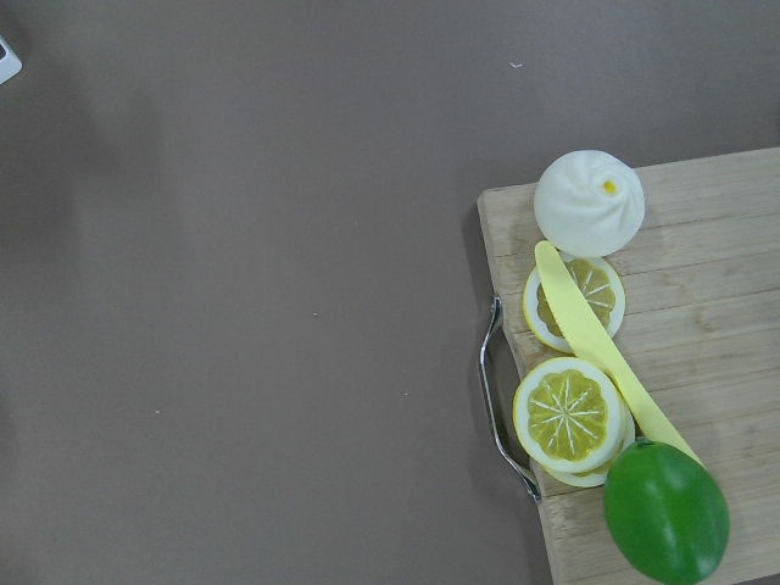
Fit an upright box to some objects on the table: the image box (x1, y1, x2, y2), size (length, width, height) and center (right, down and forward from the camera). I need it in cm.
white plastic object: [534, 150, 645, 257], [5.6, 5.1, 5.6], [10.5, -4.5, 31.9] cm

